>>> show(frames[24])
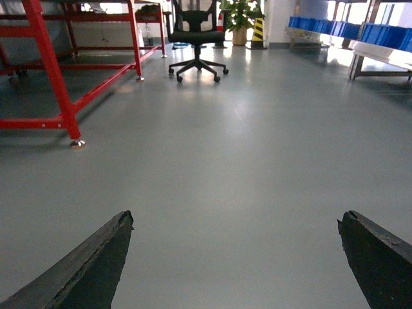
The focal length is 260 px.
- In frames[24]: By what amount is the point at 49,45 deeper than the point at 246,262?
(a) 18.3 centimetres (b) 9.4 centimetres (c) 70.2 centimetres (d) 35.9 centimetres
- d
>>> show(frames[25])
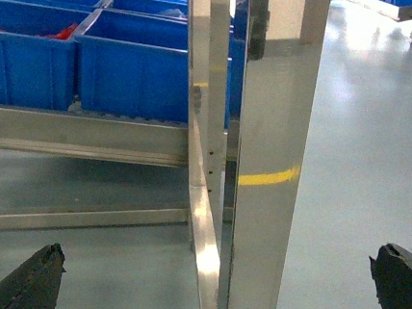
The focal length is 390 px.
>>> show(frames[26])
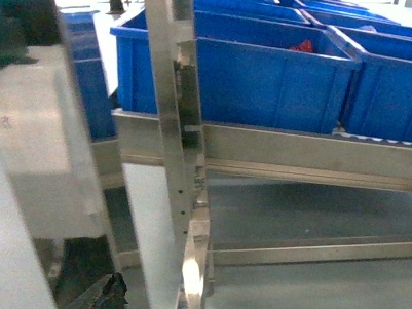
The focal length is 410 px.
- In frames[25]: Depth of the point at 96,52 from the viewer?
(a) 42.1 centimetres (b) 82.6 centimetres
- b
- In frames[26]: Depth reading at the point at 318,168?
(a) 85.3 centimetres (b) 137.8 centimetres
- a
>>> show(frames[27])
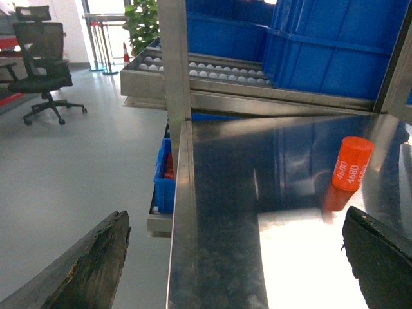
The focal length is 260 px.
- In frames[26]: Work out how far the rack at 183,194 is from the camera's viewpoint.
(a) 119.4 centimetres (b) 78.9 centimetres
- b
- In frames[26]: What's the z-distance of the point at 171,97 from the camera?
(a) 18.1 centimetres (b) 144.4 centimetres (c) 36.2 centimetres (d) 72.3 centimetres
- d
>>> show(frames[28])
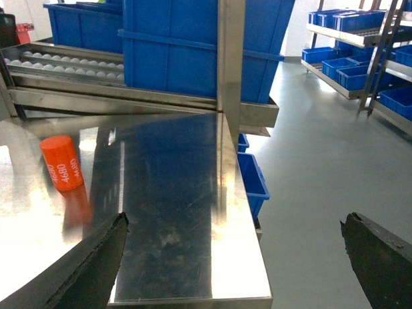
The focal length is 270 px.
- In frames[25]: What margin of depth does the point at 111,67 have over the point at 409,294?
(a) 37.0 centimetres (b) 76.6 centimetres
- b
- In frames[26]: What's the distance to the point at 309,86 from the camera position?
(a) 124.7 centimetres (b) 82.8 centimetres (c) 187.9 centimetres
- b
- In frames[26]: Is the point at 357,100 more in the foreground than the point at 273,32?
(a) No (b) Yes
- b
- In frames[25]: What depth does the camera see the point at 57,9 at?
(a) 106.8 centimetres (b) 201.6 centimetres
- a
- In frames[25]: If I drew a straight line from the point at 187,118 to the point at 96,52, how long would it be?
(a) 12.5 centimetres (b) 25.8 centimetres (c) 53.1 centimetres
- b
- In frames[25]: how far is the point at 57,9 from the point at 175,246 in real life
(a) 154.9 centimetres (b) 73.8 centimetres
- b
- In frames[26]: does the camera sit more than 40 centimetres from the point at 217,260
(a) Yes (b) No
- a
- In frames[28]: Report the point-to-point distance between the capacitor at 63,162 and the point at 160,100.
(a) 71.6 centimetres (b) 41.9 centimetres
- b
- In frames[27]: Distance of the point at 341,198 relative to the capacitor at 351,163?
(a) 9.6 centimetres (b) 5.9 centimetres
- b
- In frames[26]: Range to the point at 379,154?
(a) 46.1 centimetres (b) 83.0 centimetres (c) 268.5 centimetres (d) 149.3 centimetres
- b
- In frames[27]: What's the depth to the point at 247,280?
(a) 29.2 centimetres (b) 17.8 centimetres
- a
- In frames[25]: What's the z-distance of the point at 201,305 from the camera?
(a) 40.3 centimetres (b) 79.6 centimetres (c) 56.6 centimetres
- c
